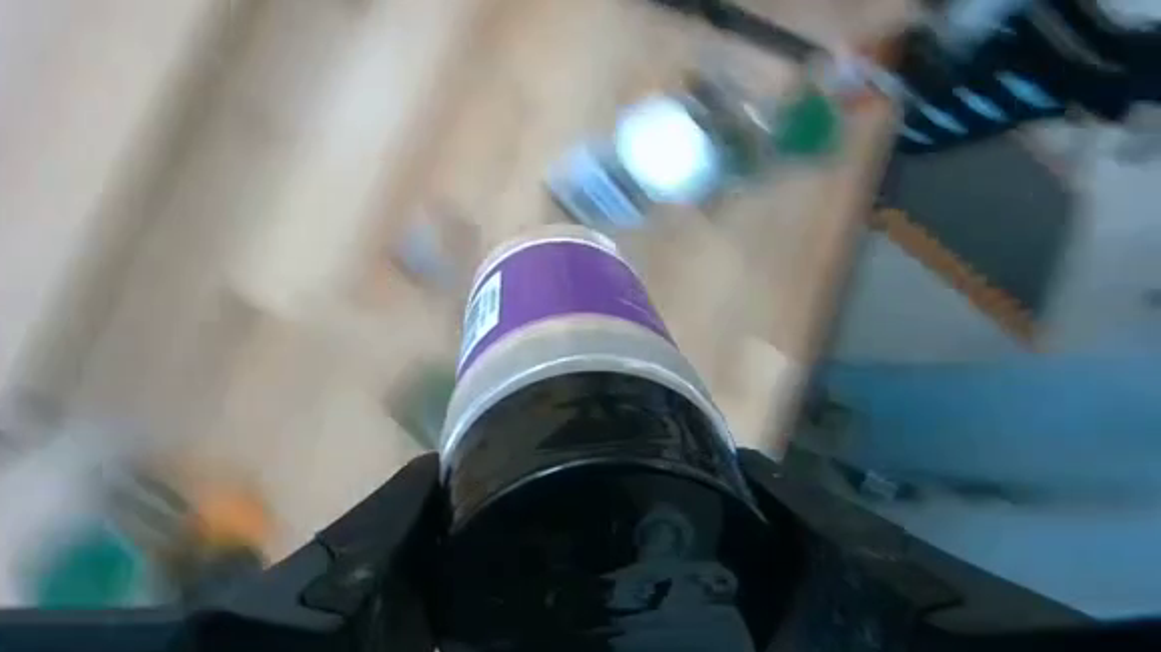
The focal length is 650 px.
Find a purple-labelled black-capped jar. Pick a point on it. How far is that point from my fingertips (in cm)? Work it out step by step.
Where the fingertips would meet: at (583, 480), depth ≈ 11.0 cm
Purple-labelled black-capped jar: at (606, 620), depth ≈ 8.1 cm
Ahead = object depth − fingertip depth = 8.1 − 11.0 = -2.9 cm
Right of the fingertips ≈ 0.0 cm
Down from the fingertips ≈ 1.3 cm
Straight-line distance = √(ahead² + right² + down²) = √((-2.9)² + 0.0² + 1.3²) = 3.2 cm
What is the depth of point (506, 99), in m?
0.413
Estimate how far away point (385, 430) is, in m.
0.397
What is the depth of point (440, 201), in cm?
40.2
